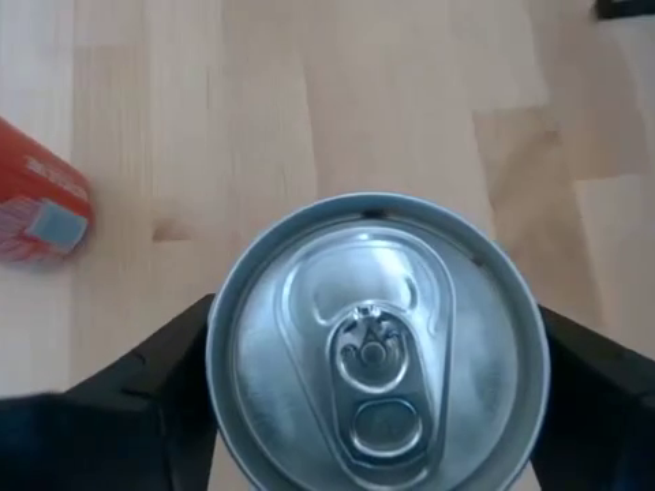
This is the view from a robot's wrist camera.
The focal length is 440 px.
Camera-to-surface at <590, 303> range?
23.5cm
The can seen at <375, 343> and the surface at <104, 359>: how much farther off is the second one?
14.3cm
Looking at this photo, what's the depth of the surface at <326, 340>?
8.6cm
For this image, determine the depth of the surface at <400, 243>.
9.0cm
